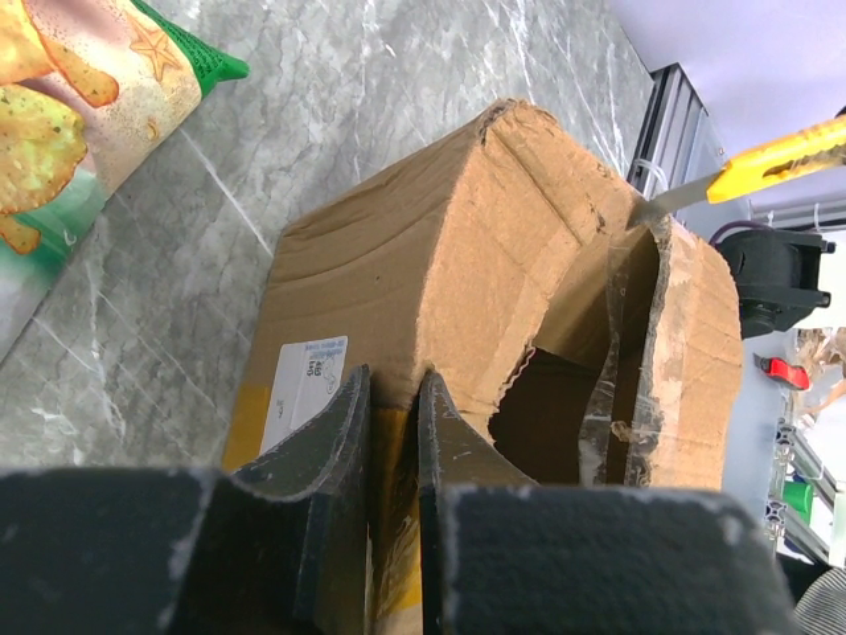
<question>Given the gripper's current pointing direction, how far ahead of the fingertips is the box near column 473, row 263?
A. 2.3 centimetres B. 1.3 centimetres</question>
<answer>A</answer>
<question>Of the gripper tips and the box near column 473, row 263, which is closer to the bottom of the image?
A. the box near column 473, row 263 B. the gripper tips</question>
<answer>B</answer>
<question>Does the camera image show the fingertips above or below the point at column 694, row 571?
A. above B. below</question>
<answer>A</answer>
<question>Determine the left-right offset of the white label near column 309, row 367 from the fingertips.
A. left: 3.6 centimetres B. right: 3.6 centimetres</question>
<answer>A</answer>
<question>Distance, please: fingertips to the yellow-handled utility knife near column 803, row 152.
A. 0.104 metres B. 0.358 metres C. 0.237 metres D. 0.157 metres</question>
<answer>D</answer>
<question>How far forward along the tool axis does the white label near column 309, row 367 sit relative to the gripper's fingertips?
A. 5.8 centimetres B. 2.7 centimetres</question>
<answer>B</answer>
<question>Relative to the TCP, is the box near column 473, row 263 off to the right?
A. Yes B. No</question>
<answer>A</answer>
